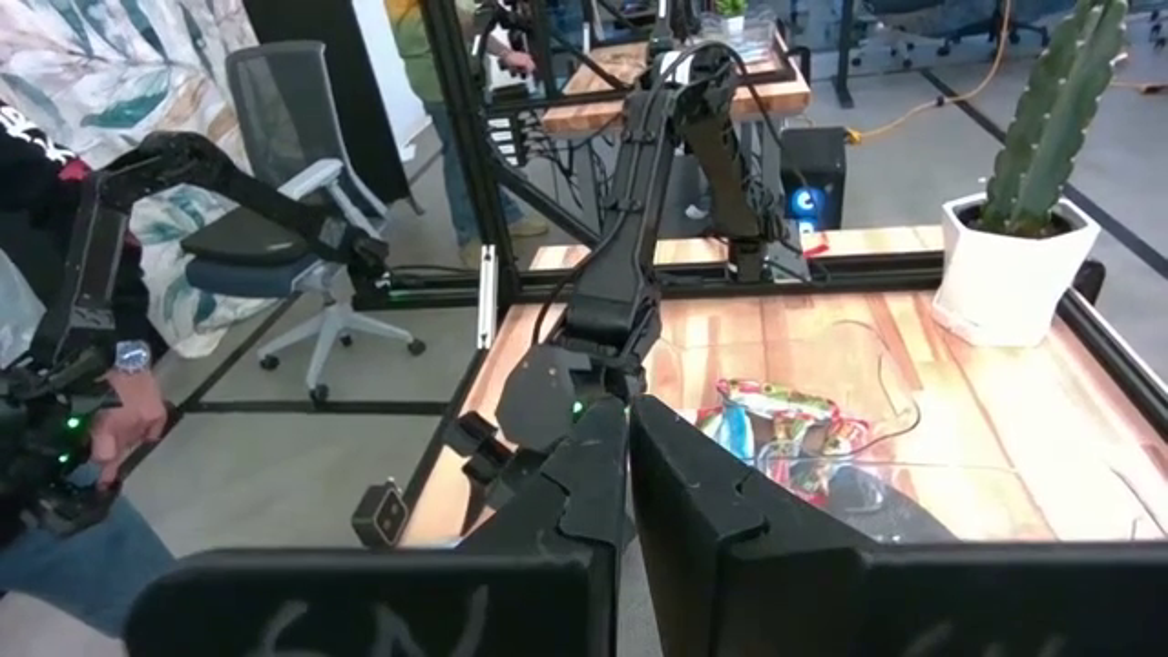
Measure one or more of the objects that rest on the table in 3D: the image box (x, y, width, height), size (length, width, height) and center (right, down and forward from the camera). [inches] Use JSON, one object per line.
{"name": "colorful snack wrapper", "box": [717, 380, 123, 40], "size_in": [4.8, 1.3, 1.6], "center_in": [8.2, 3.3, 25.2]}

